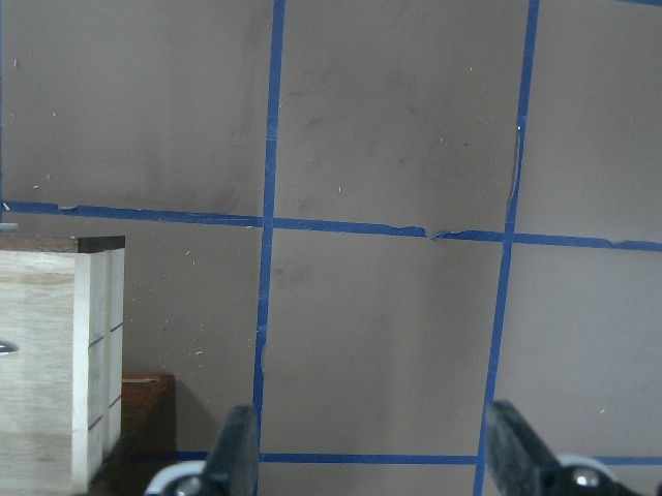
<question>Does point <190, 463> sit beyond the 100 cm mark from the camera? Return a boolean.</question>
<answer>False</answer>
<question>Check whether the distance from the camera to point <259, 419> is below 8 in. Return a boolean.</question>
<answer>False</answer>
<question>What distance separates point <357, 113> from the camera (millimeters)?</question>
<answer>449 mm.</answer>
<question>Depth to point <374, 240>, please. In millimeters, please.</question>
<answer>467 mm.</answer>
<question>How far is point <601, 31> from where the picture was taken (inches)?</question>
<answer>18.0 in.</answer>
